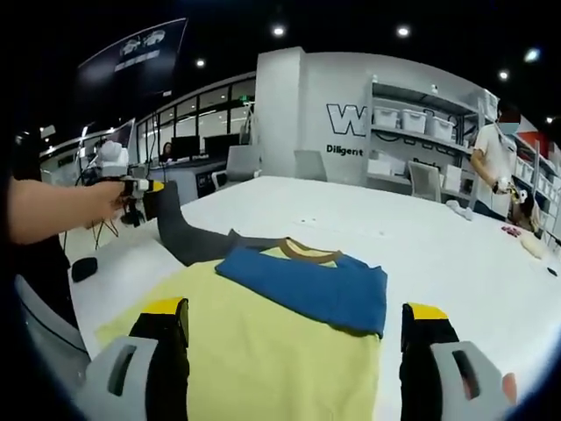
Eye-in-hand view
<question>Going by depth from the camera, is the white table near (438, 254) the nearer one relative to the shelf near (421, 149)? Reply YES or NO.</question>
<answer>YES</answer>
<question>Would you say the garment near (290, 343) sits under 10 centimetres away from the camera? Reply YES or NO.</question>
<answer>NO</answer>
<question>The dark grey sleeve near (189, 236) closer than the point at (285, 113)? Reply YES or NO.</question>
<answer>YES</answer>
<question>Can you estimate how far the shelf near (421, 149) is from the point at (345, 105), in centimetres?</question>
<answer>122.4 centimetres</answer>
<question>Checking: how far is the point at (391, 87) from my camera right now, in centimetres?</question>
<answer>143.0 centimetres</answer>
